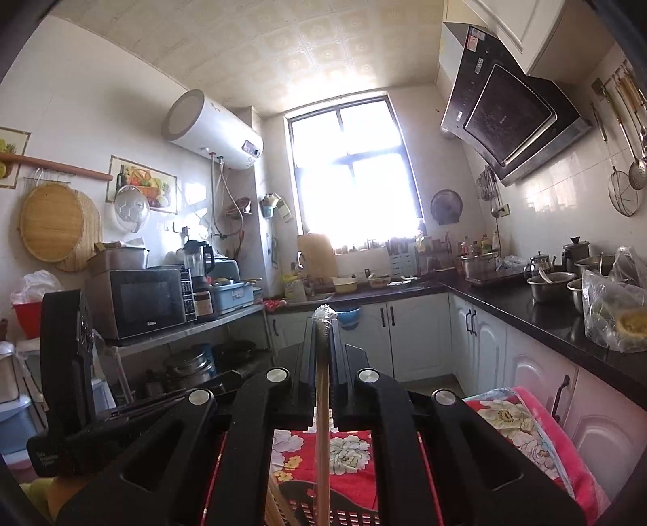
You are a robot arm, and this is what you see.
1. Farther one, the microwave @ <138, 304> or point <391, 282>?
Point <391, 282>.
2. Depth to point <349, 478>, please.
0.32m.
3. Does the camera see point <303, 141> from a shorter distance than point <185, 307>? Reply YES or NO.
NO.
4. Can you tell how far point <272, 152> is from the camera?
2.35m.
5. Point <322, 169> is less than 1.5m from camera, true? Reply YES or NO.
NO.
